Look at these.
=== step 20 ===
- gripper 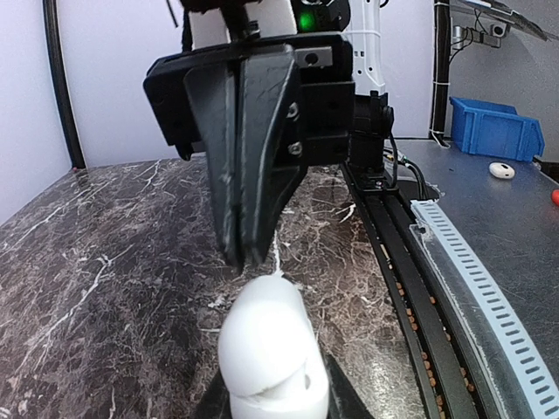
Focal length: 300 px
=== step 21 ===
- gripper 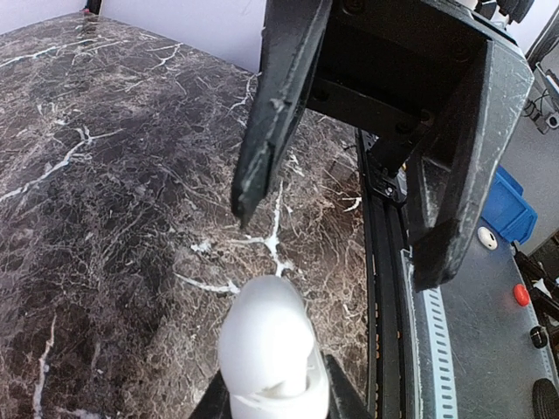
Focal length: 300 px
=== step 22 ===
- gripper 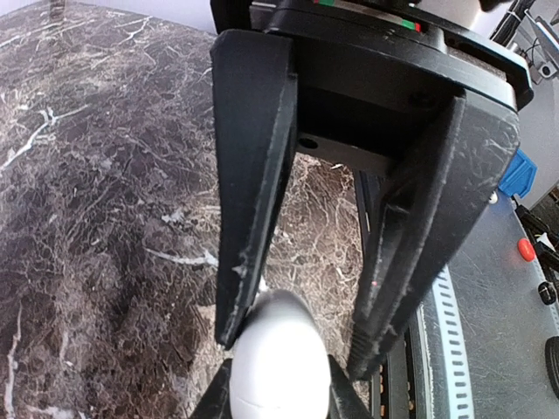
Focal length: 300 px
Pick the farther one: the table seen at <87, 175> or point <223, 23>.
table seen at <87, 175>
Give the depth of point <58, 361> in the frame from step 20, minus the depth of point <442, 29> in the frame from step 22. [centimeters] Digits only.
14.7
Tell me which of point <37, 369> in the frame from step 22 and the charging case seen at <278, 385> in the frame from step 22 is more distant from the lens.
point <37, 369> in the frame from step 22
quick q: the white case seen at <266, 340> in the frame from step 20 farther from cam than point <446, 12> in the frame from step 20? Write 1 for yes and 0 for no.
0
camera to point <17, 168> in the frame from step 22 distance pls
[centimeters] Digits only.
18.6
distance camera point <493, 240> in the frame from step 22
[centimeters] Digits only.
40.5
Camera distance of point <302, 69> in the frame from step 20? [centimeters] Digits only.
13.0
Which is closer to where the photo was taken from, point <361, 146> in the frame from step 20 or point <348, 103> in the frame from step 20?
point <348, 103> in the frame from step 20
